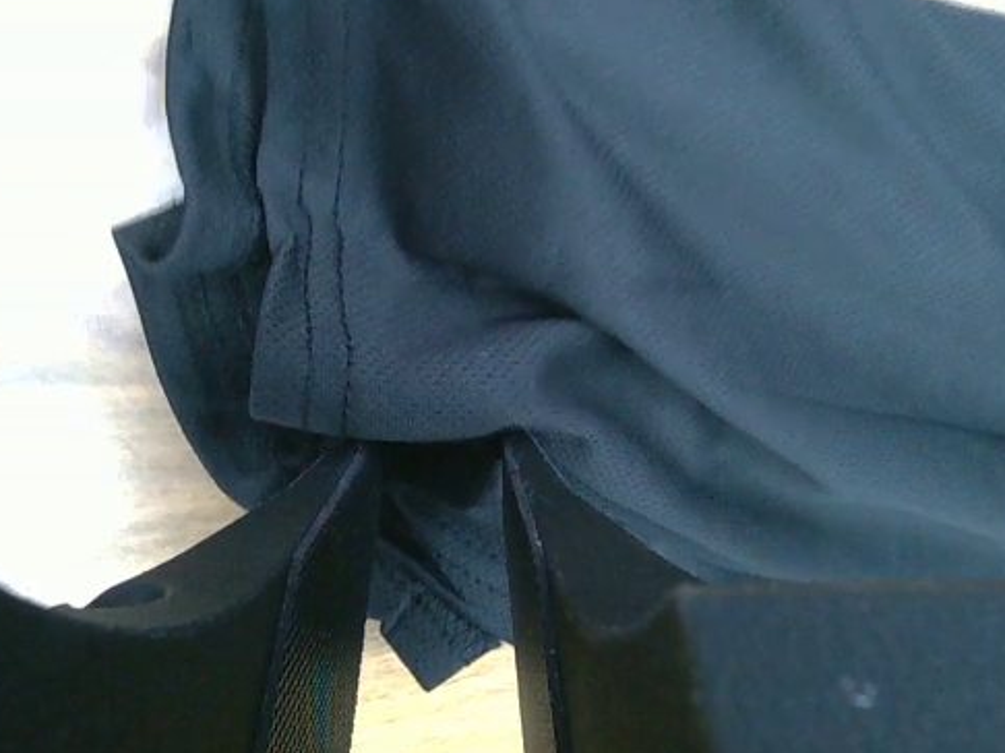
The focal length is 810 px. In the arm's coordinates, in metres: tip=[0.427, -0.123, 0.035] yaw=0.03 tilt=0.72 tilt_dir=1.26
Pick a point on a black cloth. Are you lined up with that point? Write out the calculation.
Black cloth: pixel (573, 143)
Going straight down, the gripper lands at: (436, 442)
Offset right in the image ≈ 0.023 m
Offset up in the image ≈ 0.052 m
Image right, in the arm's axes = (cos(yaw), sin(yaw)) = (cos(0.03), sin(0.03)) = (1.000, 0.030)
Image up, in the arm's axes = (-sin(yaw), cos(yaw)) = (-0.030, 1.000)
Move = offset right · image right + offset up · image up = 0.023 · (1.000, 0.030) + 0.052 · (-0.030, 1.000) = (0.021, 0.053) m
Target = tip + move = (0.427, -0.123) + (0.021, 0.053) = (0.448, -0.070) m
Distance to move = √(0.021² + 0.053²) = 0.057 m
Lined up (within 0.02 m)? 0.057 ≥ 0.02, so no
